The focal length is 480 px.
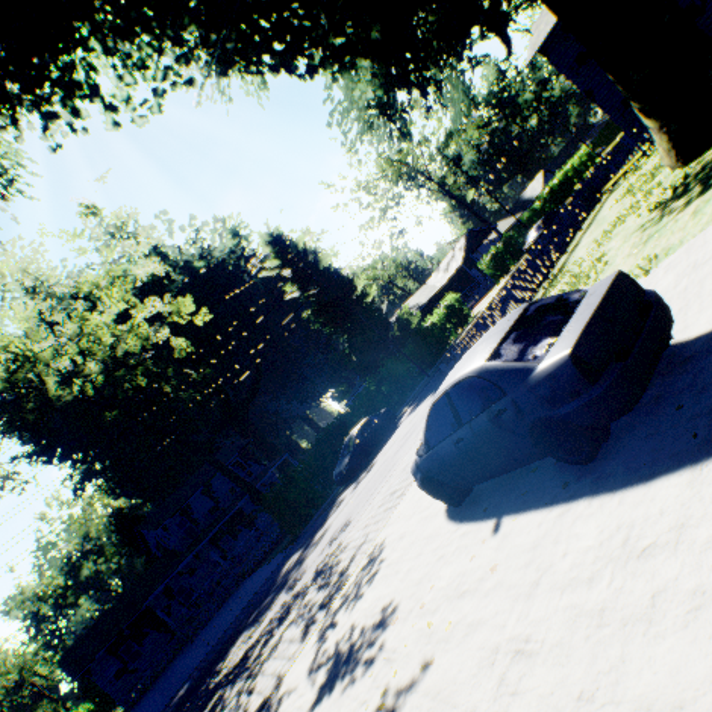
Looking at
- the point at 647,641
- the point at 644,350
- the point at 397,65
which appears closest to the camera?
the point at 647,641

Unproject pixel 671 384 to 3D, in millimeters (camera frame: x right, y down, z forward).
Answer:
(3296, 292, 4770)

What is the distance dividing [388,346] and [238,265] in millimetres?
22346

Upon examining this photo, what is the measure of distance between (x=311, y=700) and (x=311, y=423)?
6985 centimetres

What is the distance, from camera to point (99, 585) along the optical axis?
263ft

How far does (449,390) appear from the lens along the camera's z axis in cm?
627

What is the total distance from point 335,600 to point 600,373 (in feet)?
25.4

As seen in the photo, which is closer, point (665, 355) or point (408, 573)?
point (665, 355)

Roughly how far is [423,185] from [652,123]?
2693 inches

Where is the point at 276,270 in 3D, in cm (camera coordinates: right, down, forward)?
(-666, -731, 4269)

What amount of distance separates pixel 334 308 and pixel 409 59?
24967 millimetres

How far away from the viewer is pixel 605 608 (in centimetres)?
328

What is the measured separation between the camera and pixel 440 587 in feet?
19.6

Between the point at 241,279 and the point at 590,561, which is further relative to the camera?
the point at 241,279

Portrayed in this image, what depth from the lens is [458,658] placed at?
4.42m

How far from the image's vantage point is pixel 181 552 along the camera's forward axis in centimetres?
4299

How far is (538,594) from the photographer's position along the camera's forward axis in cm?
407

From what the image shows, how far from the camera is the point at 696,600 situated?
8.81ft

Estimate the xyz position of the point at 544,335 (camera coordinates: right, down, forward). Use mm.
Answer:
(2076, -222, 5154)

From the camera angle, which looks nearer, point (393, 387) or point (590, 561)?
point (590, 561)

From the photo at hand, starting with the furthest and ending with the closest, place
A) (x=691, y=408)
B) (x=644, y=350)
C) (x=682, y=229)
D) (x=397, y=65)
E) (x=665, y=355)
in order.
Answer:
1. (x=397, y=65)
2. (x=682, y=229)
3. (x=665, y=355)
4. (x=644, y=350)
5. (x=691, y=408)

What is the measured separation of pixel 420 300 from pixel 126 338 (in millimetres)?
36033

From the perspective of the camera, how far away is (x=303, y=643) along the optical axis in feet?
31.0
